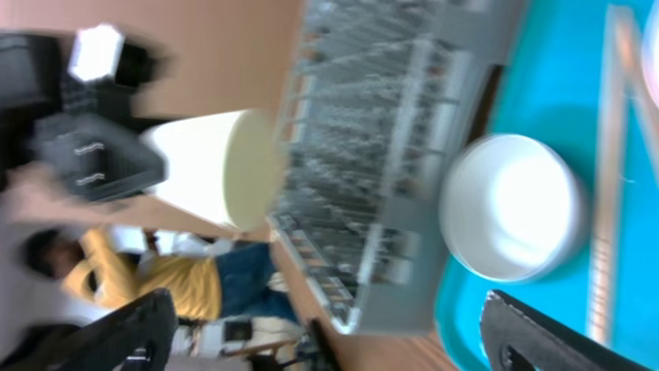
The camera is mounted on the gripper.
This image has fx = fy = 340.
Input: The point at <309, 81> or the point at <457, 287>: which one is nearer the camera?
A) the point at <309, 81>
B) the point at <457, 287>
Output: B)
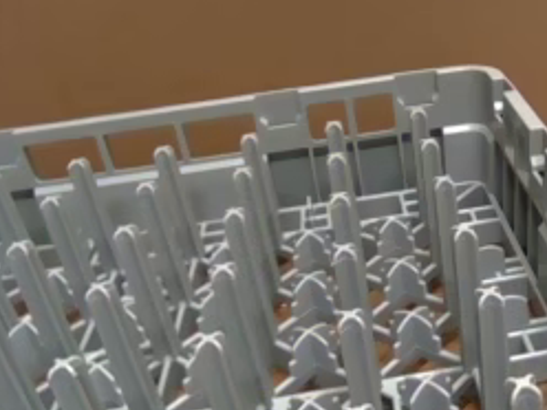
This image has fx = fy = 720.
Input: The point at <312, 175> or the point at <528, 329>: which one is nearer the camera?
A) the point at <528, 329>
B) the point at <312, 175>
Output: A)
